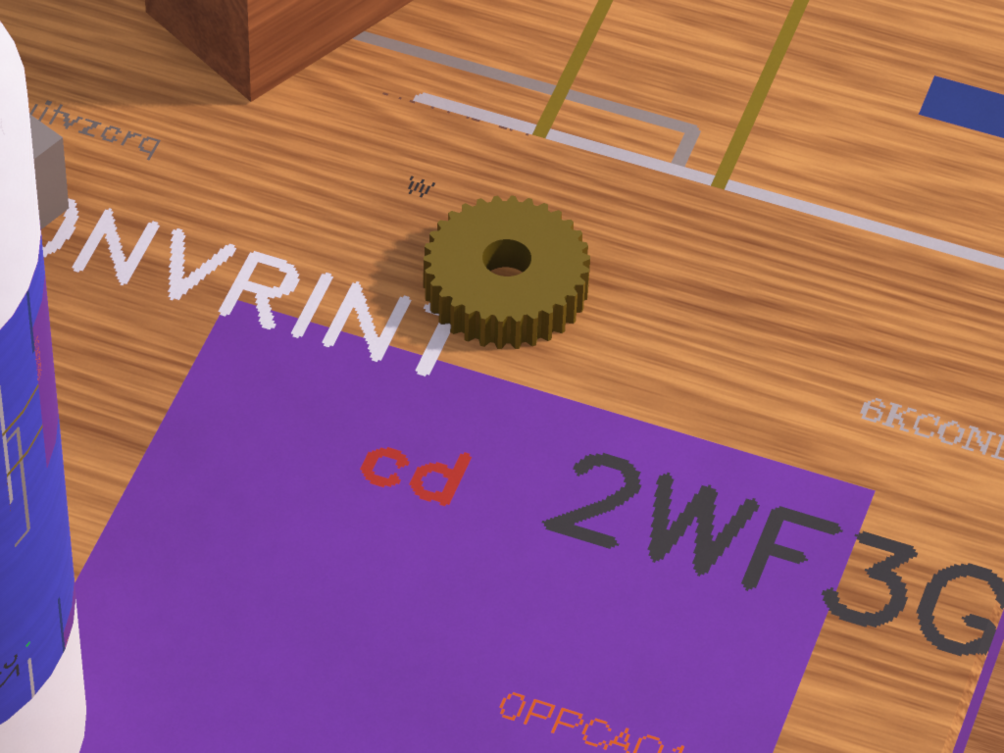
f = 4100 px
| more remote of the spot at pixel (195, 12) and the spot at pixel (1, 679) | the spot at pixel (195, 12) |
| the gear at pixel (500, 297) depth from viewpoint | 91.3 centimeters |
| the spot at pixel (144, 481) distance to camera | 89.0 centimeters |
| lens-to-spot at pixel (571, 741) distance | 84.9 centimeters |
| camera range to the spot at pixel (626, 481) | 89.3 centimeters |
